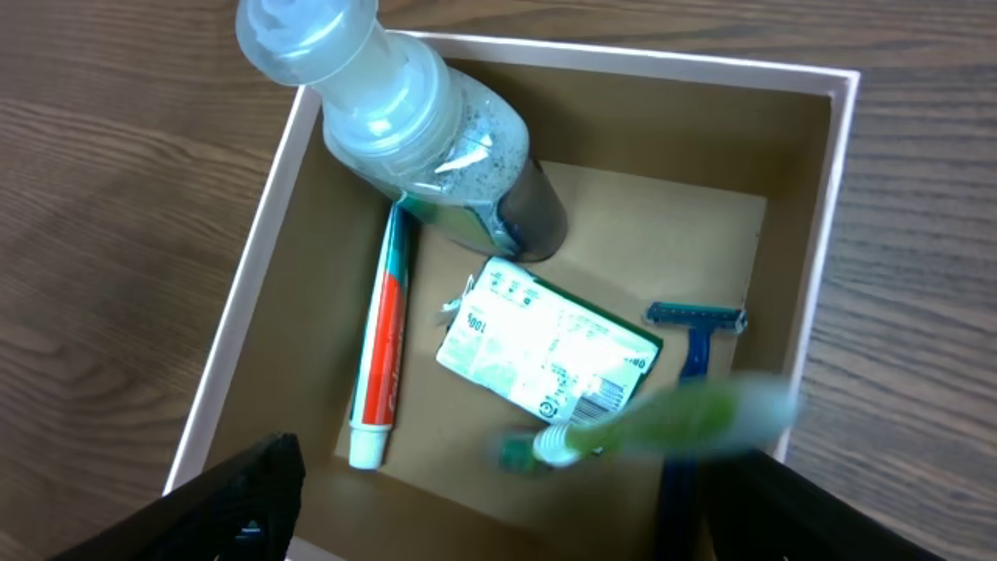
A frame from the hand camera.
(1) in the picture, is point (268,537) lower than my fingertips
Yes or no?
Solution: Yes.
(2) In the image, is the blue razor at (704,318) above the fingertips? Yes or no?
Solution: Yes.
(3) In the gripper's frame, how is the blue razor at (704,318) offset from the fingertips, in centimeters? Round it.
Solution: Move 9 cm to the right, 4 cm down and 13 cm forward.
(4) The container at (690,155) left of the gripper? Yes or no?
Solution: No
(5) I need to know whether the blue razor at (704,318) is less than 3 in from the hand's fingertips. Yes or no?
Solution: No
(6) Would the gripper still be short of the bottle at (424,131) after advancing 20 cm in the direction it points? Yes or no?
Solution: No
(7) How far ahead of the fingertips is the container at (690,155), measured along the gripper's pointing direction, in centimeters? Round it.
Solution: 15 cm from the fingertips.
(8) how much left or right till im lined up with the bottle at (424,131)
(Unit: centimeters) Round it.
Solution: 2 cm to the left or so.
